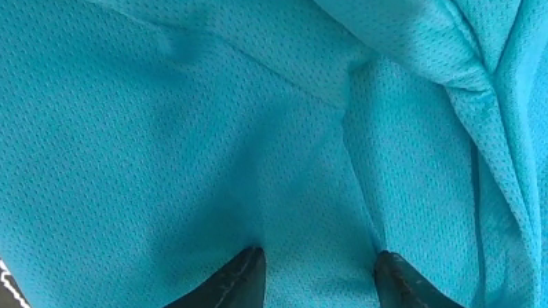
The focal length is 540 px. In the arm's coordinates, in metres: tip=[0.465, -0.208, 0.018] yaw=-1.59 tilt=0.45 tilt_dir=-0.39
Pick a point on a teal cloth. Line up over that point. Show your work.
Teal cloth: at (482, 68)
Spot straight below the gripper: (317, 262)
Offset right in the picture: about 0.037 m
Offset up in the picture: about 0.055 m
Picture right, in the arm's axes = (cos(yaw), sin(yaw)) = (cos(-1.59), sin(-1.59)) = (-0.019, -1.000)
Picture up, in the arm's axes = (-sin(yaw), cos(yaw)) = (1.000, -0.019)
Move = offset right * picture right + offset up * picture up = 0.037 * (-0.019, -1.000) + 0.055 * (1.000, -0.019) = (0.054, -0.038) m
Target = tip + move = (0.465, -0.208) + (0.054, -0.038) = (0.519, -0.246) m
Length of the move = sqrt(0.054^2 + (-0.038)^2) = 0.066 m
Lined up before the move (within 0.02 m)? 0.066 >= 0.02, so no
